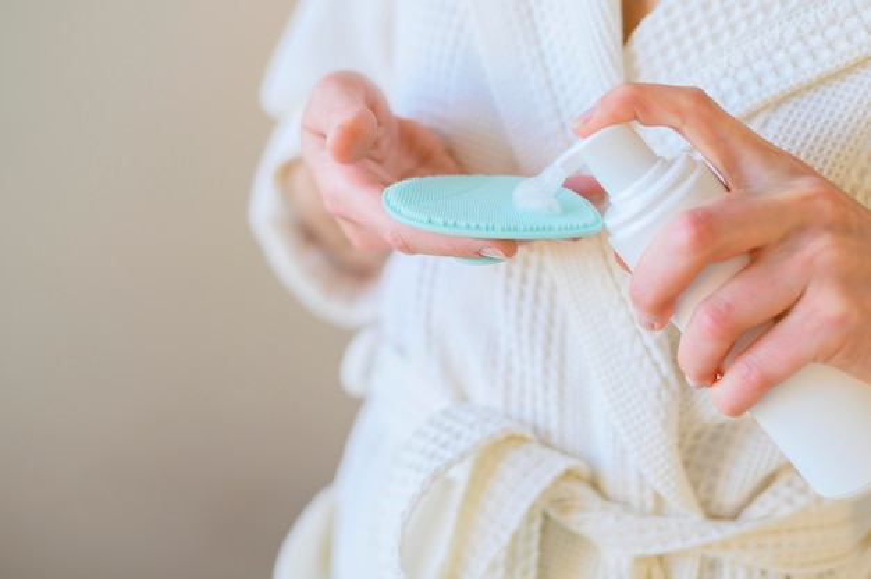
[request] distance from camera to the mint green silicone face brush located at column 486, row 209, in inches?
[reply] 20.7
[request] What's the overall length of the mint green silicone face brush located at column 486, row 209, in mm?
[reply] 83
